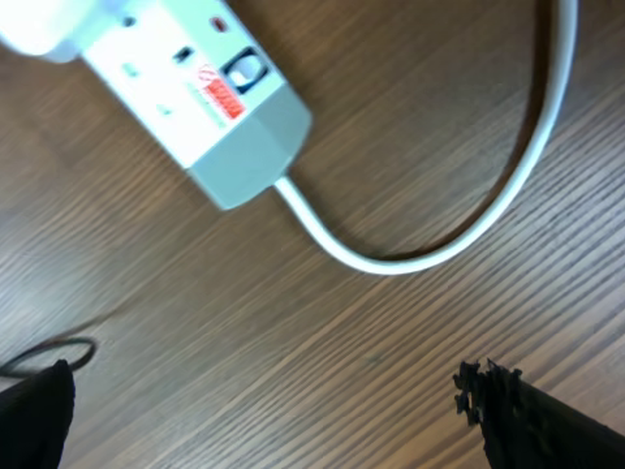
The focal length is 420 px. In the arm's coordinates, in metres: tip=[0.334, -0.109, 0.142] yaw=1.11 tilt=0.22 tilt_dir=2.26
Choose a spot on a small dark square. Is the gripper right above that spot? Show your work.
Small dark square: at (244, 65)
Where the gripper would land: (254, 234)
Error right in the picture ≈ -0.005 m
Error up in the picture ≈ 0.088 m
Picture right, in the arm's axes = (cos(yaw), sin(yaw)) = (cos(1.11), sin(1.11)) = (0.445, 0.896)
Picture up, in the arm's axes = (-sin(yaw), cos(yaw)) = (-0.896, 0.445)
Move = error right * picture right + error up * picture up = -0.005 * (0.445, 0.896) + 0.088 * (-0.896, 0.445) = (-0.081, 0.035) m
New position = tip + move = (0.334, -0.109) + (-0.081, 0.035) = (0.253, -0.074) m
Distance to move = sqrt((-0.081)^2 + 0.035^2) = 0.088 m
Lined up (within 0.02 m)? 0.088 >= 0.02, so no
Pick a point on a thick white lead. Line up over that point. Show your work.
Thick white lead: at (429, 261)
Where the gripper would land: (254, 234)
Error right in the picture ≈ 0.104 m
Error up in the picture ≈ -0.018 m
Picture right, in the arm's axes = (cos(yaw), sin(yaw)) = (cos(1.11), sin(1.11)) = (0.445, 0.896)
Picture up, in the arm's axes = (-sin(yaw), cos(yaw)) = (-0.896, 0.445)
Move = error right * picture right + error up * picture up = 0.104 * (0.445, 0.896) + (-0.018) * (-0.896, 0.445) = (0.062, 0.085) m
New position = tip + move = (0.334, -0.109) + (0.062, 0.085) = (0.396, -0.024) m
Distance to move = sqrt(0.062^2 + 0.085^2) = 0.105 m
Lined up before the move (within 0.02 m)? 0.105 >= 0.02, so no
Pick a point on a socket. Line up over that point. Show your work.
Socket: at (190, 90)
Where the gripper would land: (254, 234)
Error right in the picture ≈ -0.030 m
Error up in the picture ≈ 0.077 m
Picture right, in the arm's axes = (cos(yaw), sin(yaw)) = (cos(1.11), sin(1.11)) = (0.445, 0.896)
Picture up, in the arm's axes = (-sin(yaw), cos(yaw)) = (-0.896, 0.445)
Move = error right * picture right + error up * picture up = -0.030 * (0.445, 0.896) + 0.077 * (-0.896, 0.445) = (-0.082, 0.007) m
New position = tip + move = (0.334, -0.109) + (-0.082, 0.007) = (0.252, -0.102) m
Distance to move = sqrt((-0.082)^2 + 0.007^2) = 0.082 m
Lined up before the move (within 0.02 m)? 0.082 >= 0.02, so no
